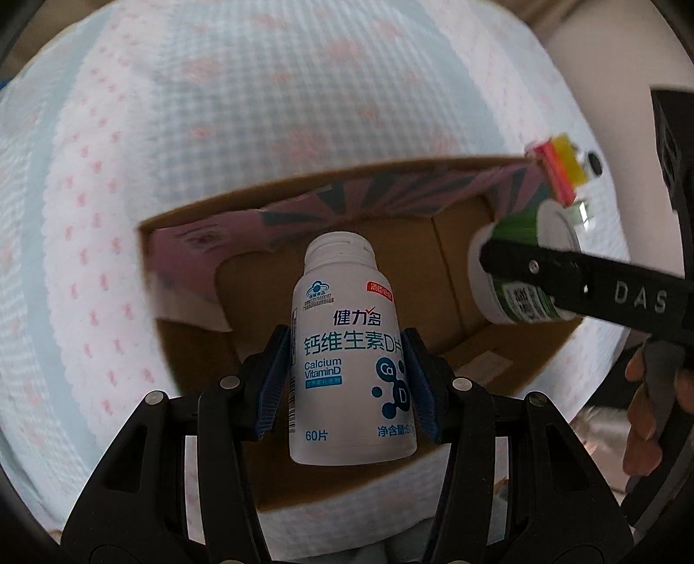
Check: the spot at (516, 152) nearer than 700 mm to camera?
yep
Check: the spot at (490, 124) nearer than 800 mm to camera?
yep
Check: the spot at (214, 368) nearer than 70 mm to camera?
nope
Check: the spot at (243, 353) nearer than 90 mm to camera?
nope
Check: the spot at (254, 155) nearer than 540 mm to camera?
yep
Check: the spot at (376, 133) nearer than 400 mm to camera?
yep
